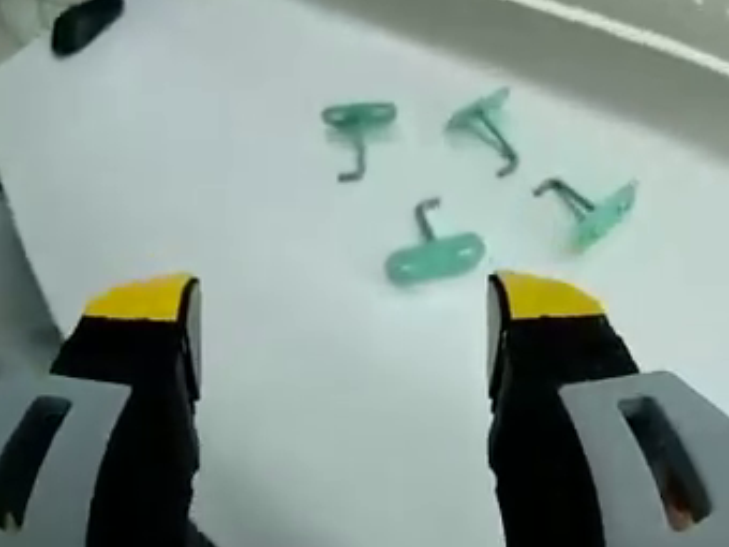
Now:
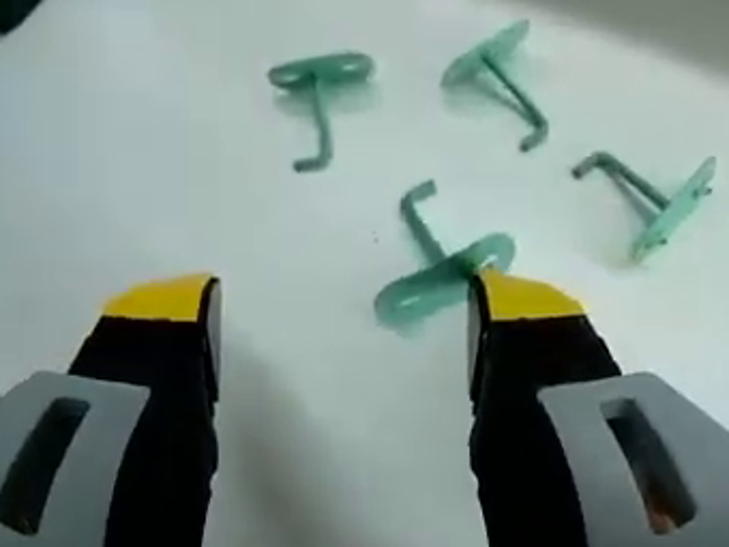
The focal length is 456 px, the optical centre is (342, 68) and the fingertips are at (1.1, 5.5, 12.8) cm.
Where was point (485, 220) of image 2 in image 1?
[466, 223]
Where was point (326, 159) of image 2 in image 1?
[361, 174]
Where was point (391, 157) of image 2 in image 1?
[405, 175]
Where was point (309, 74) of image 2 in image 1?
[352, 115]
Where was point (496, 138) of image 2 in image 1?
[481, 166]
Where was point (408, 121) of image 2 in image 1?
[419, 151]
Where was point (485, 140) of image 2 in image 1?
[473, 167]
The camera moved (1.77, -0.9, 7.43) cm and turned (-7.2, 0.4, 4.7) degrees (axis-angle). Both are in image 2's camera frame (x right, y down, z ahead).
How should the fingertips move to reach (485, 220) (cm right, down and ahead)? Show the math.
Same point in image 1: (466, 223)
Lens distortion: large, but it has little effect on this depth
With the camera's turn undone = (466, 223) rotated by (7.2, -0.4, -4.7) degrees = (468, 151)
Parallax in y = 151 - 220 = -69 px
Pixels from centre = 151 - 68 = 83 px
Depth = (focal length * move down - pixels from centre * move ahead) / parallax = (456 * (-0.9) - 83 * 7.43) / (-69) = (-410.4 - 616.69) / (-69) = -1027.09 / (-69) = 14.9 cm
Right of the camera: about 5.0 cm
Down from the camera: about 5.4 cm
Offset = (right, down, depth) - fingertips = (5.0, 5.4, 14.9) - (1.1, 5.5, 12.8) = (3.9, -0.1, 2.1) cm
Between the fingers? no
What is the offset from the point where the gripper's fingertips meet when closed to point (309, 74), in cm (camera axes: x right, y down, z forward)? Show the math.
Same point in image 1: (352, 115)
Lens distortion: small
With the camera's turn undone = (352, 115) rotated by (7.2, -0.4, -4.7) degrees = (350, 57)
Parallax in x = 350 - 309 = 41 px
Pixels from centre = 350 - 342 = 8 px
Depth = (focal length * move right - pixels from centre * move ahead) / parallax = (456 * 1.77 - 8 * 7.43) / 41 = (807.12 - 59.44) / 41 = 747.68 / 41 = 18.2 cm
Right of the camera = (x - centre x) * depth / focal length = (309 - 342) * 18.2 / 456 = -1.3 cm
Down from the camera = (y - centre y) * depth / focal length = (74 - 68) * 18.2 / 456 = 0.2 cm
Offset = (right, down, depth) - fingertips = (-1.3, 0.2, 18.2) - (1.1, 5.5, 12.8) = (-2.4, -5.3, 5.4) cm
Between the fingers? no
